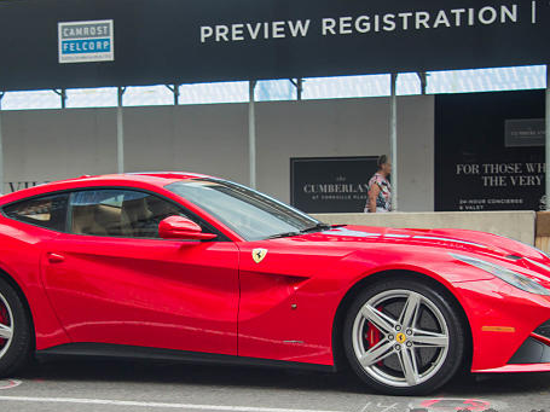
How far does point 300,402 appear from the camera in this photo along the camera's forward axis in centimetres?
455

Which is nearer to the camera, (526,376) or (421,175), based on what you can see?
(526,376)

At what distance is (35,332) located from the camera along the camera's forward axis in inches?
201

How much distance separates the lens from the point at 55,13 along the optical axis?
15.6 m

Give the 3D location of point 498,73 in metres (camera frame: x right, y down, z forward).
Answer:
(4.63, -2.76, 16.45)

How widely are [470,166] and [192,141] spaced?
6216mm

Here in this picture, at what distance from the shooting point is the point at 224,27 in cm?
1488

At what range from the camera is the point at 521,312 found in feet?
14.2

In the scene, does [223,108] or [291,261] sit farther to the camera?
[223,108]

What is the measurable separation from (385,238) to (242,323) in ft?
3.47

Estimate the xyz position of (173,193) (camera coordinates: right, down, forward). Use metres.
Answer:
(-0.67, -0.08, 5.12)

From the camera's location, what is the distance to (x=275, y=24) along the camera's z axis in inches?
579

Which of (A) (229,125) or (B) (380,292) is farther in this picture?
(A) (229,125)

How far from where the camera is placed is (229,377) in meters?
5.21

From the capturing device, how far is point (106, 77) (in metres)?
15.5

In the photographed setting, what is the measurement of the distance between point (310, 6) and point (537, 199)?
6239 millimetres

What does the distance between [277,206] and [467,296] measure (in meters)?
1.89

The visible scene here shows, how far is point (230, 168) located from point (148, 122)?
224 cm

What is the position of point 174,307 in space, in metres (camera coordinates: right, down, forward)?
(-0.62, 0.63, 4.83)

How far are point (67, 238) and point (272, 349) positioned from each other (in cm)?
159

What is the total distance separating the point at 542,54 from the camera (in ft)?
45.2
